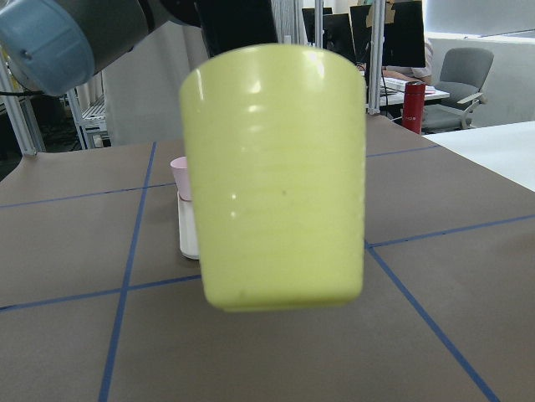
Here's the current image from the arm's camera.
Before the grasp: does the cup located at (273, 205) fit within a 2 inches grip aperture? No
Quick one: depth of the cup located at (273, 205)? 6 inches
